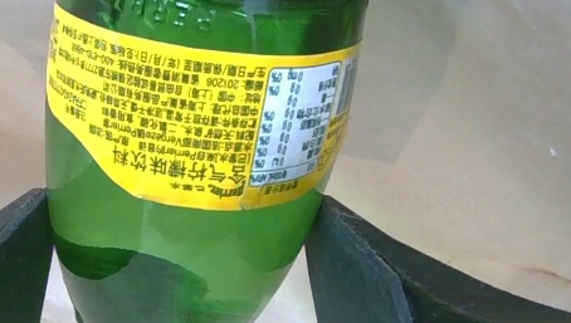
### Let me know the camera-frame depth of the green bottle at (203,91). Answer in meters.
0.09 meters

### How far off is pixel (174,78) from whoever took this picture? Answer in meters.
0.09 meters

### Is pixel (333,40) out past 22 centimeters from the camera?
No

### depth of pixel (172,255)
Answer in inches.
4 inches

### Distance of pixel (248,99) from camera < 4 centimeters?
No

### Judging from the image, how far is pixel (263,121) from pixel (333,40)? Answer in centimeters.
2 centimeters

